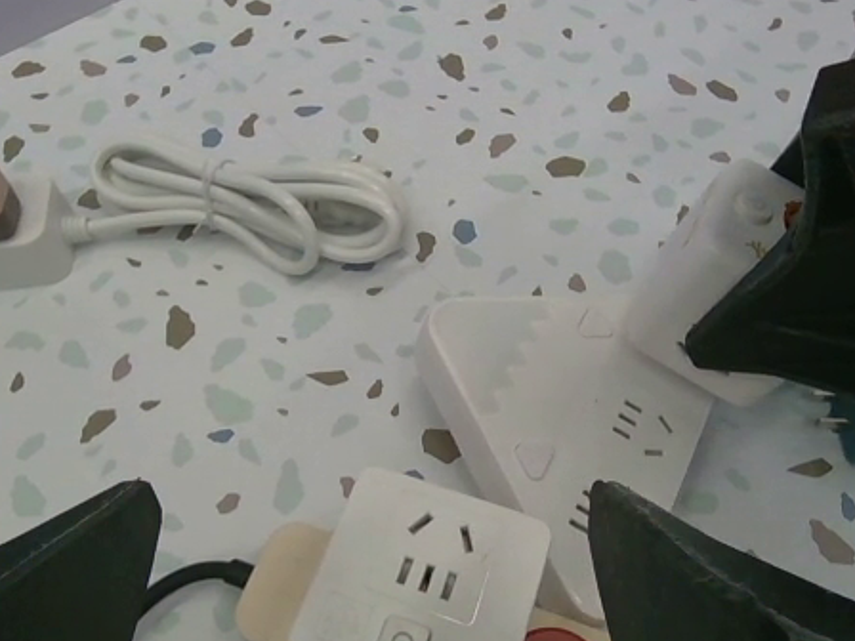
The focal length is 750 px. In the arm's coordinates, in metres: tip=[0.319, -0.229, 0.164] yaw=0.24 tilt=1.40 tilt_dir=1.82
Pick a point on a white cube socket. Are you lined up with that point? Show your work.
White cube socket: at (413, 617)
Going straight down, the gripper lands at: (392, 586)
Error right in the picture: about 0.006 m
Error up in the picture: about -0.009 m
Picture right, in the arm's axes = (cos(yaw), sin(yaw)) = (cos(0.24), sin(0.24)) = (0.971, 0.238)
Picture up, in the arm's axes = (-sin(yaw), cos(yaw)) = (-0.238, 0.971)
Move = error right * picture right + error up * picture up = 0.006 * (0.971, 0.238) + (-0.009) * (-0.238, 0.971) = (0.008, -0.007) m
Goal = tip + move = (0.319, -0.229) + (0.008, -0.007) = (0.327, -0.236) m
Distance to move = sqrt(0.008^2 + (-0.007)^2) = 0.011 m
Lined up (within 0.02 m)? 0.011 < 0.02, so yes
